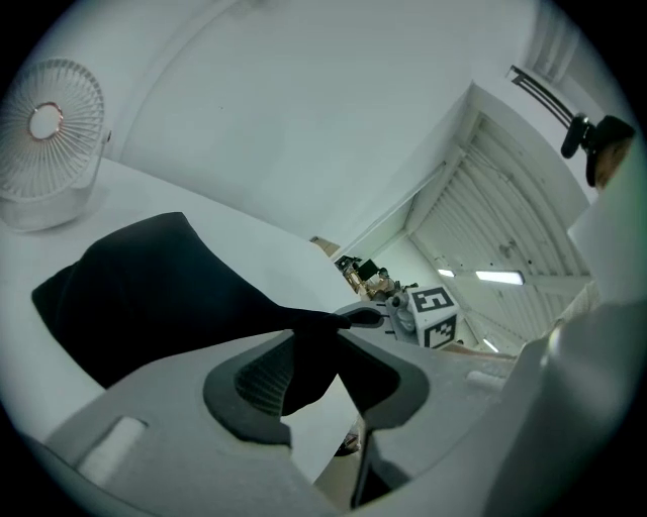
**Question:** Checking: how far is the spot at <253, 138> from my camera right now?
a: 11 centimetres
b: 36 centimetres
c: 20 centimetres
**Answer:** b: 36 centimetres

**Question:** distance from camera to the spot at <440, 276>?
a: 83 centimetres
b: 177 centimetres
c: 380 centimetres
d: 39 centimetres
**Answer:** c: 380 centimetres

**Question:** Judging by depth only, is the spot at <356, 118> nearer to the viewer than the spot at <402, 228>?
a: Yes
b: No
**Answer:** a: Yes

